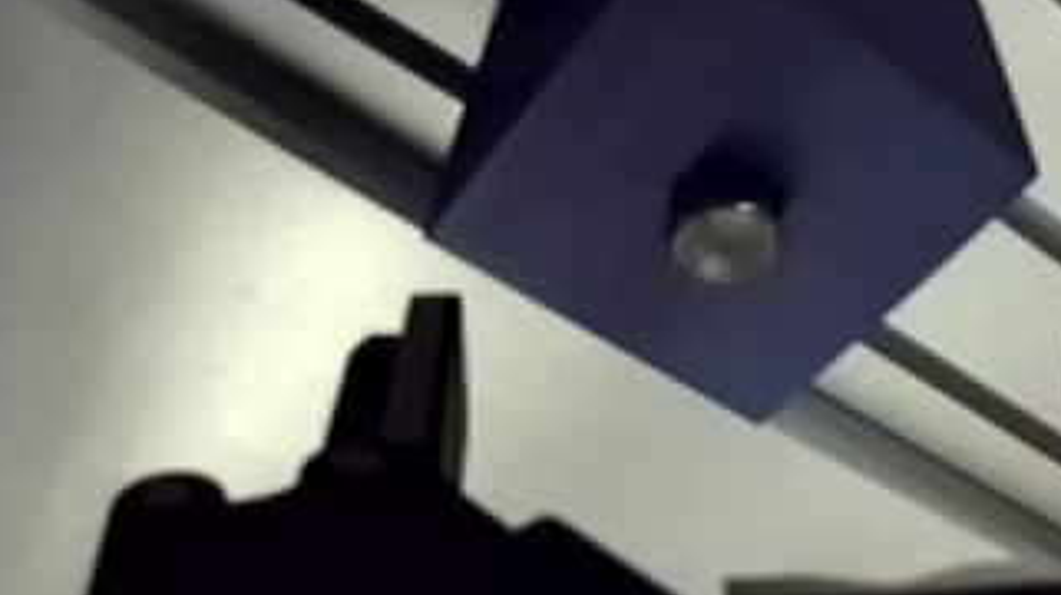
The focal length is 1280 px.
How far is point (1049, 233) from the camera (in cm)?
29.4
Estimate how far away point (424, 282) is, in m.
0.303
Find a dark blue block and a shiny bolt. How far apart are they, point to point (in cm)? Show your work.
Dark blue block: at (732, 28), depth ≈ 18.7 cm
Shiny bolt: at (725, 242), depth ≈ 19.9 cm
Difference in the image plane ≈ 3.3 cm
Depth difference = 19.9 - 18.7 = 1.2 cm
Distance = sqrt(difference in the image plane^2 + depth difference^2) = sqrt(3.3^2 + 1.2^2) = 3.5 cm
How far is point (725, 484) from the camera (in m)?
0.336
